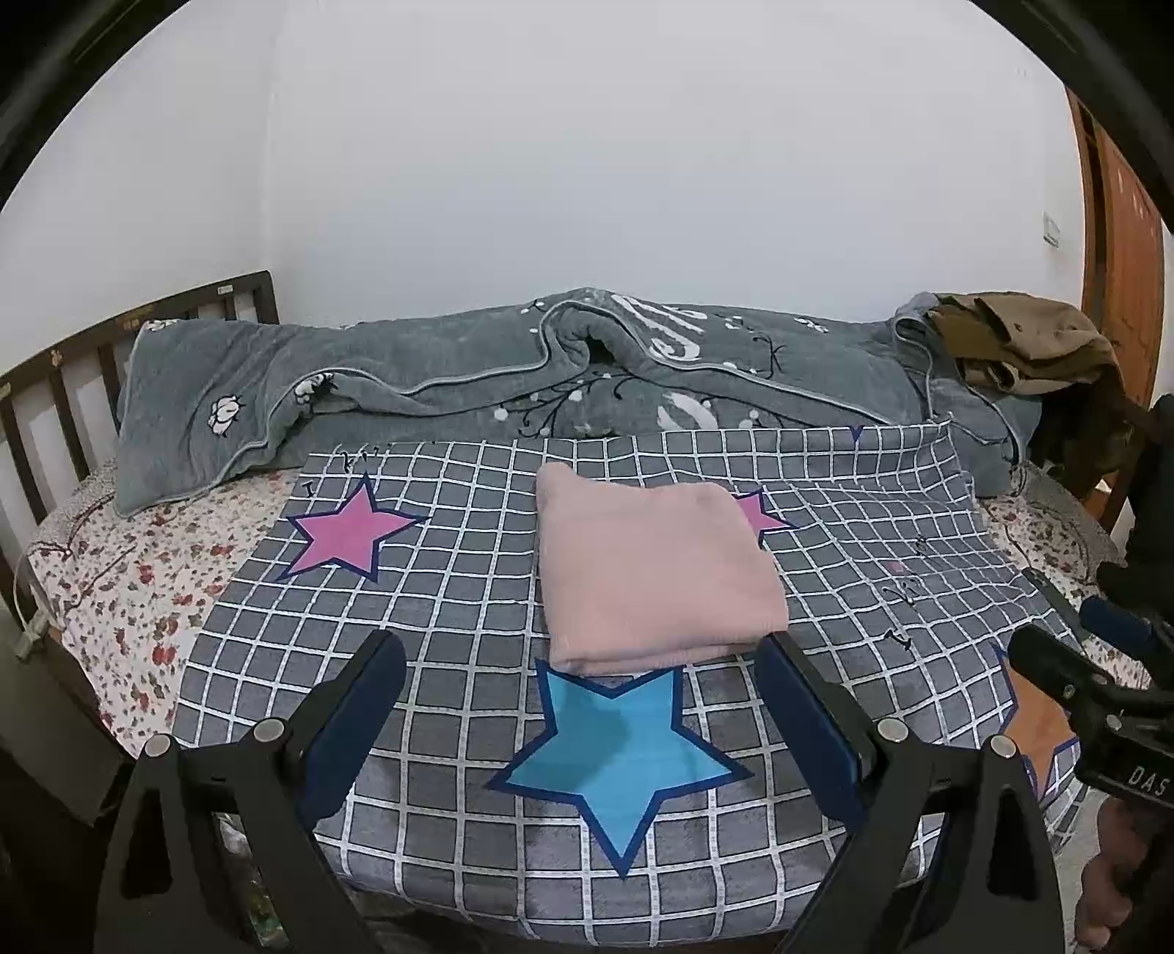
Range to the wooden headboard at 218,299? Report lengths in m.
0.720 m
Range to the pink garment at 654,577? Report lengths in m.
0.345 m
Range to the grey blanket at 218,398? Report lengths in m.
0.564 m
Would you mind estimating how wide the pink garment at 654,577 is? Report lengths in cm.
19.7 cm
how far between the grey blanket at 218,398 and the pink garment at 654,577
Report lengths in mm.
741 mm
